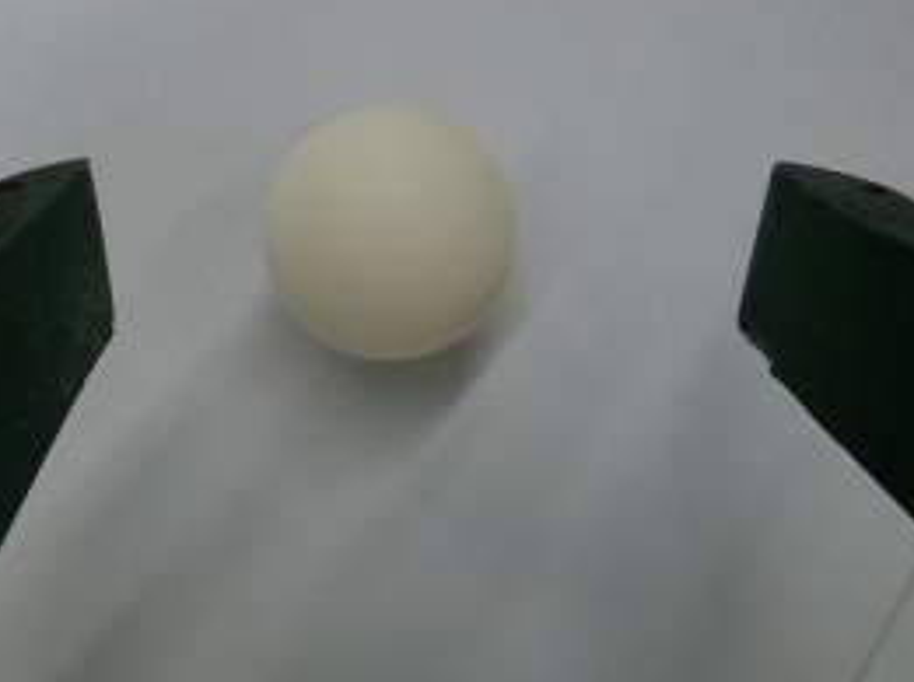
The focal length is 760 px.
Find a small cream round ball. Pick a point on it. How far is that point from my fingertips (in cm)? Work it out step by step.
Where the fingertips would meet: pixel (410, 233), depth ≈ 10.8 cm
Small cream round ball: pixel (390, 232), depth ≈ 10.7 cm
Ahead = object depth - fingertip depth = 10.7 - 10.8 = -0.1 cm
Right of the fingertips ≈ -0.3 cm
Down from the fingertips ≈ 0.0 cm
Distance = √(ahead² + right² + down²) = √((-0.1)² + (-0.3)² + 0.0²) = 0.3 cm
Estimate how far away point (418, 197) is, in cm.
10.8
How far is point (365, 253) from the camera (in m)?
0.108
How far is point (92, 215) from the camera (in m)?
0.094
